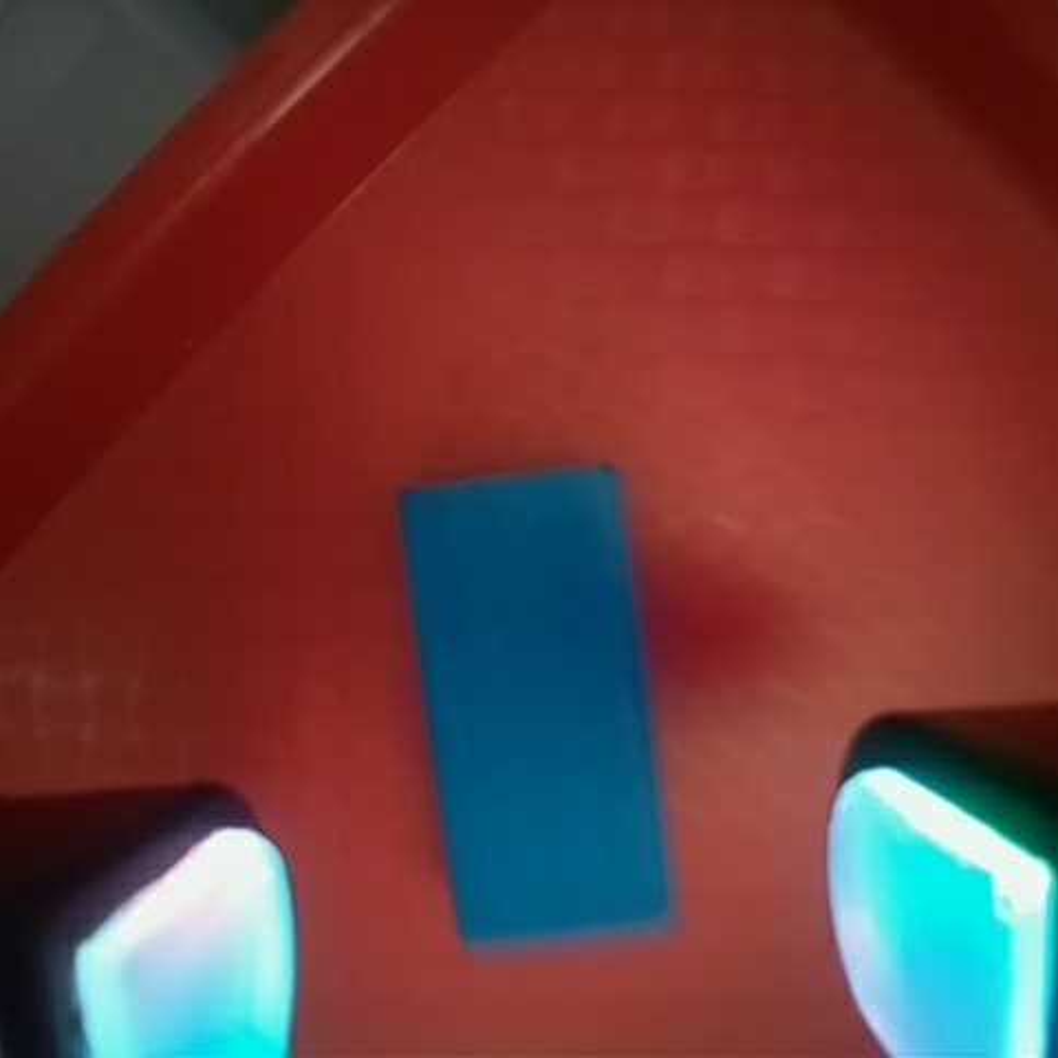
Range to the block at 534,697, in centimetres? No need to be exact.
11 centimetres
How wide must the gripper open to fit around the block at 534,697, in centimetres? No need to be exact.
3 centimetres
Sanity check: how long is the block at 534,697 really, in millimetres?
70 millimetres
